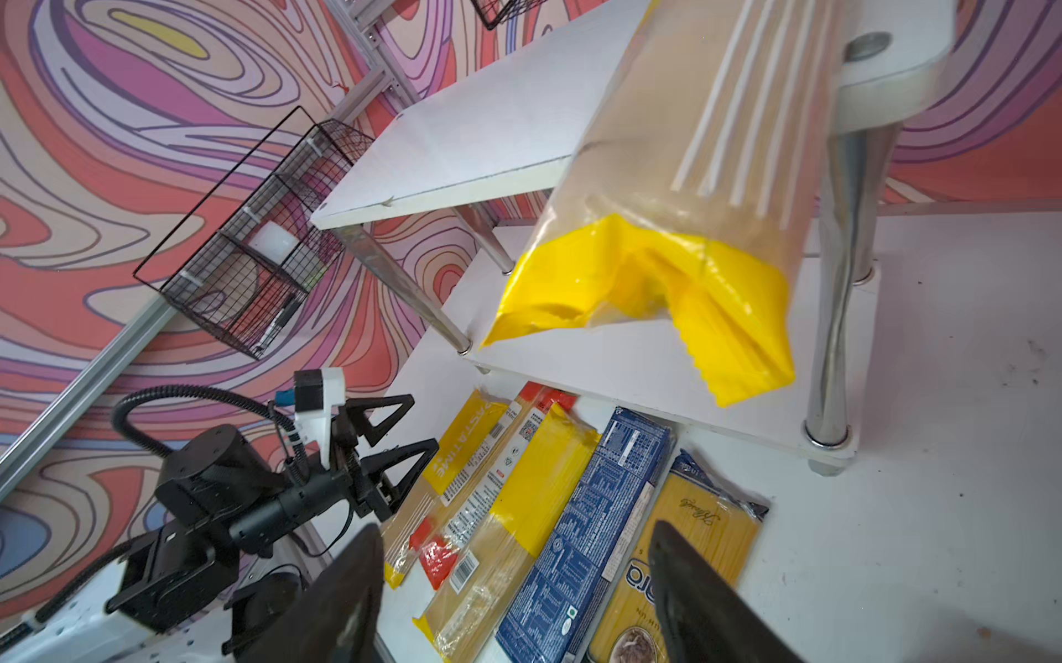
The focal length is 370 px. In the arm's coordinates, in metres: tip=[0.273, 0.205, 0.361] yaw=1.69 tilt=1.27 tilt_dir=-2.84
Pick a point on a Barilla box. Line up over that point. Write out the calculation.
Barilla box: pixel (562, 592)
Going straight down, the gripper lands at: (710, 654)
Offset right in the image ≈ -0.117 m
Offset up in the image ≈ 0.047 m
Image right, in the arm's axes = (cos(yaw), sin(yaw)) = (cos(1.69), sin(1.69)) = (-0.119, 0.993)
Image up, in the arm's axes = (-sin(yaw), cos(yaw)) = (-0.993, -0.119)
Move = offset right · image right + offset up · image up = -0.117 · (-0.119, 0.993) + 0.047 · (-0.993, -0.119) = (-0.033, -0.122) m
Target = tip + move = (0.273, 0.205) + (-0.033, -0.122) = (0.240, 0.083) m
Distance to move = √((-0.033)² + (-0.122)²) = 0.126 m
Lined up already (within 0.02 m)? 0.126 ≥ 0.02, so no
